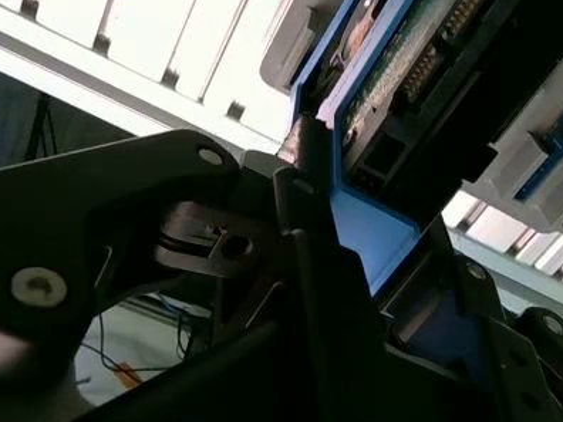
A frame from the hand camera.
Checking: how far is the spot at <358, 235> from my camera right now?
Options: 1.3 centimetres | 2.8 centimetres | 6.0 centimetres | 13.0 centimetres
13.0 centimetres
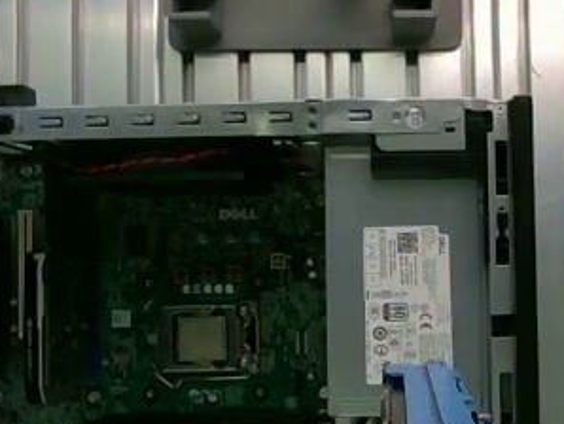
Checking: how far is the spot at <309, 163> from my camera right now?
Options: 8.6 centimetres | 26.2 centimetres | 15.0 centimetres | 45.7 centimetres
45.7 centimetres
